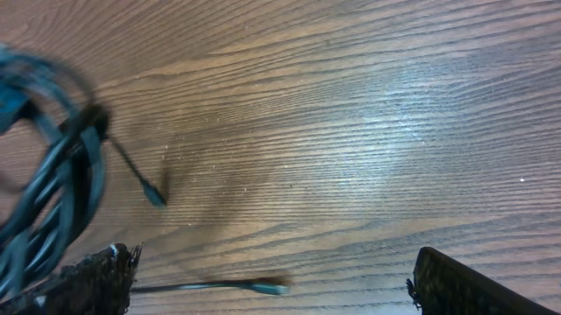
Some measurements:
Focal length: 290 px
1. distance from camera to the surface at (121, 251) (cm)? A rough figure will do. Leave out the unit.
9
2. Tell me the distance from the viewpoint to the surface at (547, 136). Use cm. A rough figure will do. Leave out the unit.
17
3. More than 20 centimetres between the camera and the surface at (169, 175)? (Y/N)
Y
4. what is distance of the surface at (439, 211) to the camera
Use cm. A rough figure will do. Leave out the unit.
19
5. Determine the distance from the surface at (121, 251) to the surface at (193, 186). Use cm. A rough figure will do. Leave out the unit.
19
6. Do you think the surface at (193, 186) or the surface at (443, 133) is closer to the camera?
surface at (443, 133)
